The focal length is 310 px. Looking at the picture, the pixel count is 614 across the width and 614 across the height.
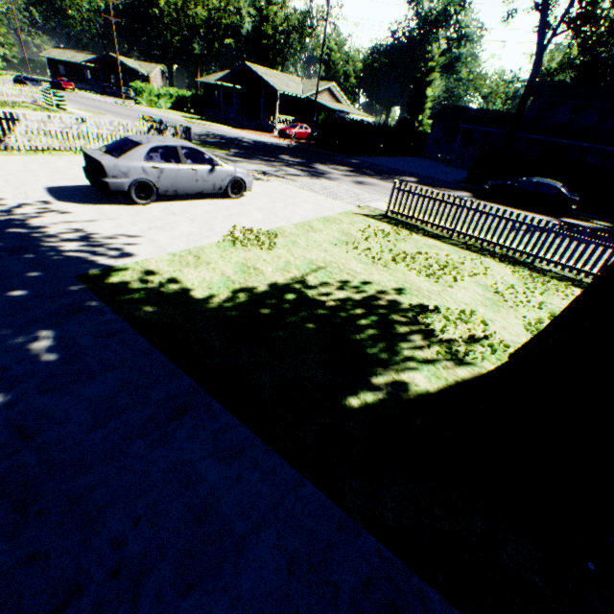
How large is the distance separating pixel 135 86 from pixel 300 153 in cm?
3619

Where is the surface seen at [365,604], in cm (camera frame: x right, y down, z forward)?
(42, 214, 221)

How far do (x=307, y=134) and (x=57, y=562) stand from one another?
40.5 metres

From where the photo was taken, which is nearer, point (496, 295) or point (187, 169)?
point (496, 295)

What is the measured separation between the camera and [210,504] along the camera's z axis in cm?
260

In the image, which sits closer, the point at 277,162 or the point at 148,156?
the point at 148,156

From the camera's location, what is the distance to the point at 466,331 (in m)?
5.57

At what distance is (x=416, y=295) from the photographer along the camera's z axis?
6.52 metres

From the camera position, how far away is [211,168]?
9.55m

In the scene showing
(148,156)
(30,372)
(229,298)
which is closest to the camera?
(30,372)

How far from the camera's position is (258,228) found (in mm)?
8508

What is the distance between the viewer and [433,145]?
136 ft

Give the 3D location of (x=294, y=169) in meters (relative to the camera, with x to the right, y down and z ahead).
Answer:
(-0.75, -7.99, 17.81)

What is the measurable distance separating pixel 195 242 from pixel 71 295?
2924 millimetres

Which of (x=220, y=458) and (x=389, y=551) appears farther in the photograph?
(x=220, y=458)

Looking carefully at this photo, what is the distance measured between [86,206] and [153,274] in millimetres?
4275

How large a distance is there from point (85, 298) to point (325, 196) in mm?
10547

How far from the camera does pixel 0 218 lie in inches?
262

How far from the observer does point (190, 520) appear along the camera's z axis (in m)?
2.48

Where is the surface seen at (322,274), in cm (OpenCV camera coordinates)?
(34, -70, 666)

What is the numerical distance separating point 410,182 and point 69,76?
82135 millimetres

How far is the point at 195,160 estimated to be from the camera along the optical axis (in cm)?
920

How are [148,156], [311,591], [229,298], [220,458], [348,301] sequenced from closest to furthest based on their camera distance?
[311,591]
[220,458]
[229,298]
[348,301]
[148,156]
